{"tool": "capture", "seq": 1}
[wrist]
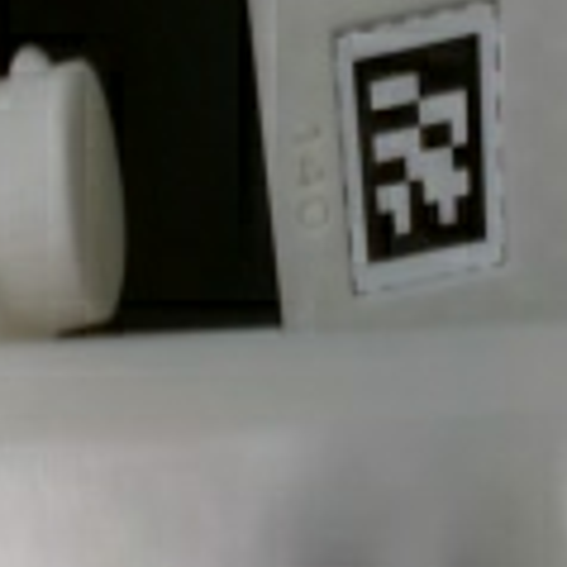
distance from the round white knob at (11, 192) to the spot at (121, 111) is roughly 3.6 cm
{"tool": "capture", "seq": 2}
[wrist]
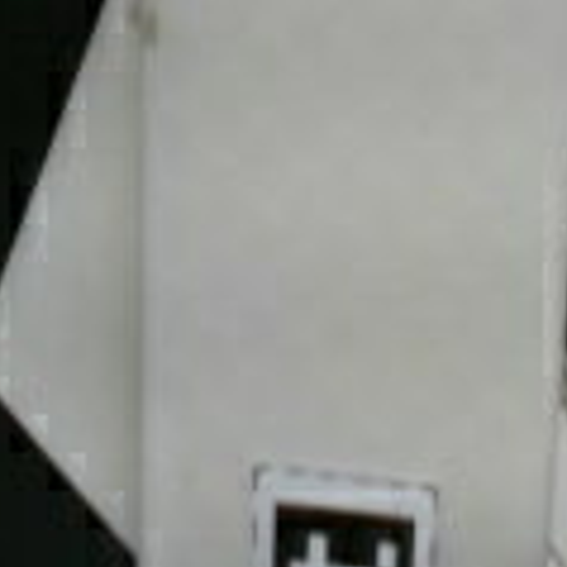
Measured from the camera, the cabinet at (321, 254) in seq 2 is 10.0 cm away.
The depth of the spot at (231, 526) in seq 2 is 10.6 cm.
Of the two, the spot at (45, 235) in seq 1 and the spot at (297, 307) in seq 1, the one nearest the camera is the spot at (45, 235) in seq 1.
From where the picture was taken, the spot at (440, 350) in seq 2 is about 10.0 cm away.
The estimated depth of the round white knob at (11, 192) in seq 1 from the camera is 10.0 cm.
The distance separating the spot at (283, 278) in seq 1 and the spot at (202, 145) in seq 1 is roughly 2.1 cm.
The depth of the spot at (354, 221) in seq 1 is 12.2 cm.
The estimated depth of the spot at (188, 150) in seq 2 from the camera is 10.0 cm.
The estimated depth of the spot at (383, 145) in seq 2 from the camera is 9.7 cm.
